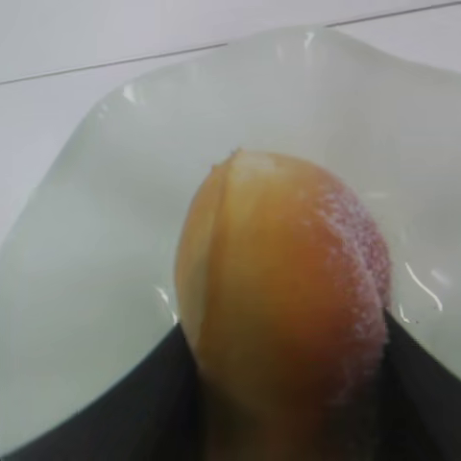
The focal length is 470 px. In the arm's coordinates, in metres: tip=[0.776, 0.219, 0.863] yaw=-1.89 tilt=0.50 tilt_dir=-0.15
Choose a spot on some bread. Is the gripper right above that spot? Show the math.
Bread: pixel (306, 355)
Spot straight below the gripper: (287, 340)
Error right in the picture ≈ 0.006 m
Error up in the picture ≈ 0.002 m
Picture right, in the arm's axes = (cos(yaw), sin(yaw)) = (cos(-1.89), sin(-1.89)) = (-0.314, -0.949)
Picture up, in the arm's axes = (-sin(yaw), cos(yaw)) = (0.949, -0.314)
Move = error right × picture right + error up × picture up = 0.006 × (-0.314, -0.949) + 0.002 × (0.949, -0.314) = (0.000, -0.006) m
Goal = tip + move = (0.776, 0.219) + (0.000, -0.006) = (0.776, 0.213) m
Distance to move = √(0.000² + (-0.006)²) = 0.006 m
Lined up (within 0.02 m)? 0.006 < 0.02, so yes
